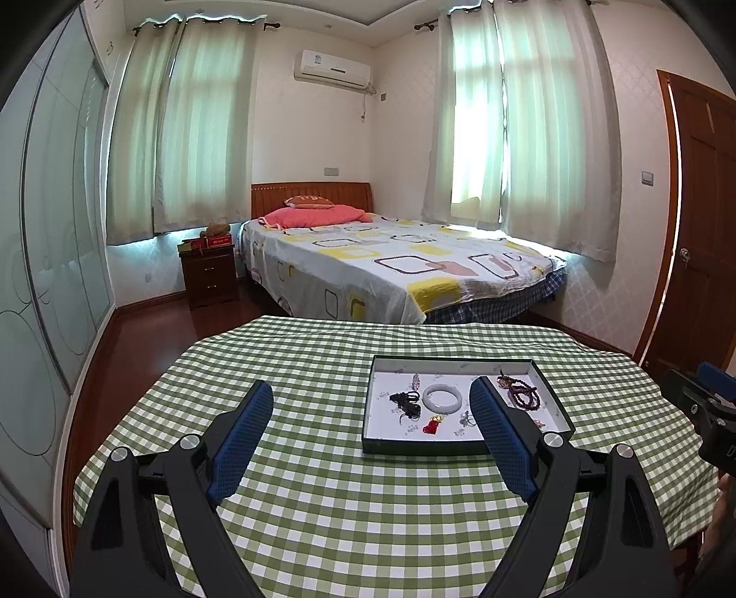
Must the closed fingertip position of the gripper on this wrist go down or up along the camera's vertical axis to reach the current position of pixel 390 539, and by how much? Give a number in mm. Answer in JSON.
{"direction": "down", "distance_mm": 221}

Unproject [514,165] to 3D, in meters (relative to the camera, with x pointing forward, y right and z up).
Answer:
(1.613, 0.998, 0.996)

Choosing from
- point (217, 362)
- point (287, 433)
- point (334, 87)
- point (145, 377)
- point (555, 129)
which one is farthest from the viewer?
point (334, 87)

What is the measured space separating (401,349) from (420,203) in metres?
2.22

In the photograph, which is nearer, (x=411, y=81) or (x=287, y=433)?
(x=287, y=433)

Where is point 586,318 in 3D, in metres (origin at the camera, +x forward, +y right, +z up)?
(1.522, 1.463, -0.071)

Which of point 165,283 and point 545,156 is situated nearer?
point 545,156

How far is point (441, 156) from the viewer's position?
2069 millimetres

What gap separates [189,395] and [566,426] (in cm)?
65.9

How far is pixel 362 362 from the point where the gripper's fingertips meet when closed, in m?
0.45

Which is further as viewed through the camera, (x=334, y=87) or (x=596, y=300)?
(x=334, y=87)

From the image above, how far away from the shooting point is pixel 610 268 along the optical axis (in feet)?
4.33

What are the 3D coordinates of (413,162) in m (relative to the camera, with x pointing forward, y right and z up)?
(2.452, 0.400, 1.404)

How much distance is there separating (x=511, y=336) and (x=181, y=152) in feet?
8.45

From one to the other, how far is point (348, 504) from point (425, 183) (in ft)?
8.55

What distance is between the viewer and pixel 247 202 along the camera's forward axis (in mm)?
2173

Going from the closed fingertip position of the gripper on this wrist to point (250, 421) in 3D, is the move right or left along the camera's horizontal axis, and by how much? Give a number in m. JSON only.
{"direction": "left", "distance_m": 0.045}

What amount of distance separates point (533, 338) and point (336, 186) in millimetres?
2606

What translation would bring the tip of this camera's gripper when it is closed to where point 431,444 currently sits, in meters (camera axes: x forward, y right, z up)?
(0.206, 0.079, -0.145)

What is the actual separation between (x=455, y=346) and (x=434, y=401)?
0.19 m

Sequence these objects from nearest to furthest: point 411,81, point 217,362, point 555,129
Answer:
point 217,362
point 555,129
point 411,81

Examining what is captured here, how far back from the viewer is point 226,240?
78.47 inches

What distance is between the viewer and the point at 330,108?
244.5cm

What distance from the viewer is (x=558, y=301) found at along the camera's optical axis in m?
1.68

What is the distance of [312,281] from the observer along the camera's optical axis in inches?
48.20

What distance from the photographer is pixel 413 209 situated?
2601mm

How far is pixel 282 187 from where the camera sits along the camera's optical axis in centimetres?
240.6
